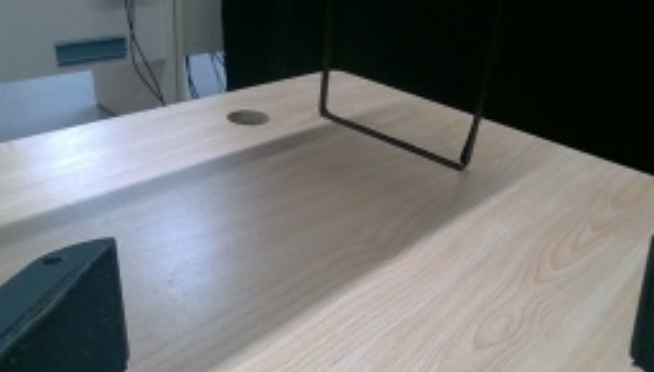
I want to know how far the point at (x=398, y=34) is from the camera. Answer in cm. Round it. 136 cm
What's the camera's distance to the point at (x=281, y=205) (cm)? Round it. 58 cm
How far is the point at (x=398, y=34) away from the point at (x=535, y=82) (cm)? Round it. 38 cm
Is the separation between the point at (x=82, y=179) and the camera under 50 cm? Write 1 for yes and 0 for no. 0
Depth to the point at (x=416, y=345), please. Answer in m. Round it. 0.40 m
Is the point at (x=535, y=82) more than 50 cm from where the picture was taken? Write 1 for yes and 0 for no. 1
